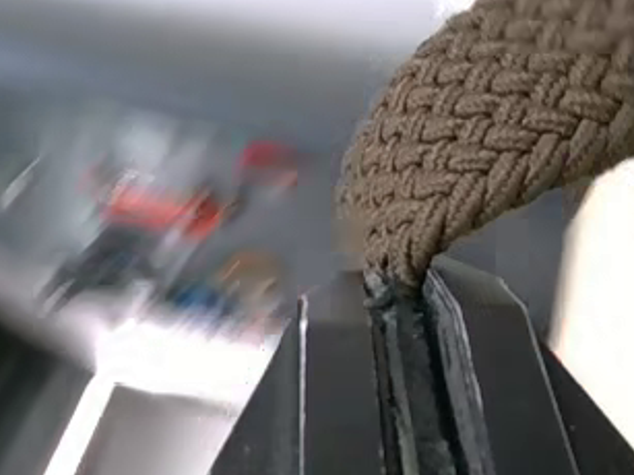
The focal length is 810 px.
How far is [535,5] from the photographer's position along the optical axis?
7.8 cm

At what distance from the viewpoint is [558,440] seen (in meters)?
0.06

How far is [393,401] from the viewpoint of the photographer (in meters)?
0.07

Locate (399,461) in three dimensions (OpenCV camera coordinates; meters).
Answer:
(0.006, 0.018, 0.063)

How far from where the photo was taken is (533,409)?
0.06m

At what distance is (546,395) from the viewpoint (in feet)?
0.21

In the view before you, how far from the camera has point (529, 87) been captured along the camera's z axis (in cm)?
7.6

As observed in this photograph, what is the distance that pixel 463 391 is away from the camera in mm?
67

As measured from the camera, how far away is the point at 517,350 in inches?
2.70

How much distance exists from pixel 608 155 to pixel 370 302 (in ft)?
0.09

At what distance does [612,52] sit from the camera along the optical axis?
0.07 m

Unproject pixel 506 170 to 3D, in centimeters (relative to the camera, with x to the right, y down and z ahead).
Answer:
(1.8, -0.6, 7.7)

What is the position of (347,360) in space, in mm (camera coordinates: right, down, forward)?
(3, 10, 68)
